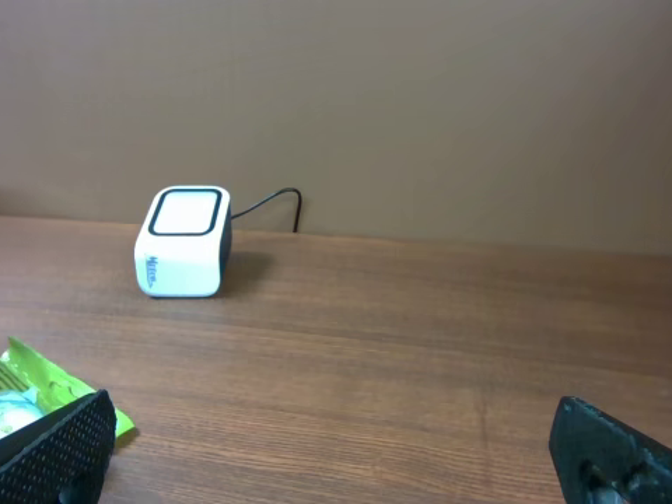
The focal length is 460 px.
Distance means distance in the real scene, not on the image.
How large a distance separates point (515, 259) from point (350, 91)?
0.971 ft

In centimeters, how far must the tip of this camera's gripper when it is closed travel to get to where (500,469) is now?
25.6

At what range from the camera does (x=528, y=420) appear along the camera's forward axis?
337 millimetres

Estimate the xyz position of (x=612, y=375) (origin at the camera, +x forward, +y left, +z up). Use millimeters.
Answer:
(383, -234, -105)

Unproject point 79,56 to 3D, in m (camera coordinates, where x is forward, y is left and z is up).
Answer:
(0.580, 0.333, 0.253)

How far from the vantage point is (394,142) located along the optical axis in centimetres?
57.6

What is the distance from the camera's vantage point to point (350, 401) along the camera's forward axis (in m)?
0.35

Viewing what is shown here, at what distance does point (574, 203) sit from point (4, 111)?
78.4 cm

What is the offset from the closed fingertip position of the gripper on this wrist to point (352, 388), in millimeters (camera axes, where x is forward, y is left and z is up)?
(271, -14, -75)

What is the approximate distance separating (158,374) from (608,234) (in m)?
0.56

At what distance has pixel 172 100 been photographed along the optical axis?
1.934ft

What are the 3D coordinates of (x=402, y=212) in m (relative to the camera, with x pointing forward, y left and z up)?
(0.616, -0.090, 0.054)

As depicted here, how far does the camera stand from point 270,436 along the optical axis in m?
0.32

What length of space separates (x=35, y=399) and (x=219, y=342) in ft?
0.48

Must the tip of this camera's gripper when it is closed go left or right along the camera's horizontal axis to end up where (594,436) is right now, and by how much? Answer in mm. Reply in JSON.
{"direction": "right", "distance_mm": 46}

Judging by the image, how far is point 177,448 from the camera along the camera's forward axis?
0.31 m

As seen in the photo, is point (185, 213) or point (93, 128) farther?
point (93, 128)

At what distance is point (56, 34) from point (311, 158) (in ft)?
1.18

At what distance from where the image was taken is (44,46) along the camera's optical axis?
0.58m

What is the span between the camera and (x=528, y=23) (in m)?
0.50

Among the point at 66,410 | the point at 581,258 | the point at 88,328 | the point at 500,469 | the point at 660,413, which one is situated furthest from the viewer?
the point at 581,258

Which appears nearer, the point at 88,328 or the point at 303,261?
the point at 88,328

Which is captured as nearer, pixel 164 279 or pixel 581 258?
pixel 164 279

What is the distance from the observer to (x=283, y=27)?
53.3cm

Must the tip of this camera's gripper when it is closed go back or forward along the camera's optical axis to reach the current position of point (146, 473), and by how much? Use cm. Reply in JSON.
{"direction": "forward", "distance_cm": 19.6}

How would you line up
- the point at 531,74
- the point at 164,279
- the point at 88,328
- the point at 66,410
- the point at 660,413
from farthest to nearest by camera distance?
the point at 531,74 > the point at 164,279 > the point at 88,328 > the point at 660,413 > the point at 66,410

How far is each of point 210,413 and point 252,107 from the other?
39.0cm
